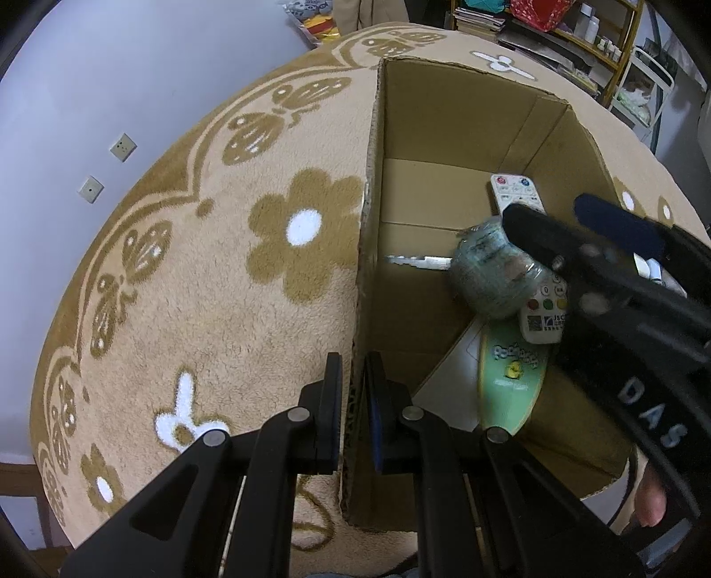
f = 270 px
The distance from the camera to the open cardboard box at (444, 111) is one hundred fifty-nine millimetres.
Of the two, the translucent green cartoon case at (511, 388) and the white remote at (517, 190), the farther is the white remote.
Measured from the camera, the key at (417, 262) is one hundred ninety-six millimetres away.
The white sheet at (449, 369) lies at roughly one hundred sixty-three millimetres from the camera.
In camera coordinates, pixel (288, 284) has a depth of two hundred six millimetres.
